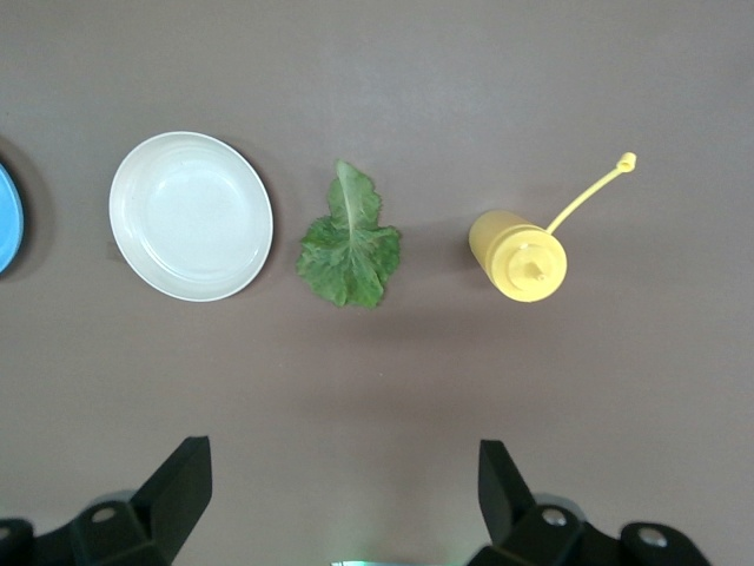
Q1. how wide the lettuce leaf is (centimetres)?
A1. Best guess: 11.0 centimeters.

Q2. Does the yellow squeeze bottle or the lettuce leaf sit farther from the camera?
A2. the lettuce leaf

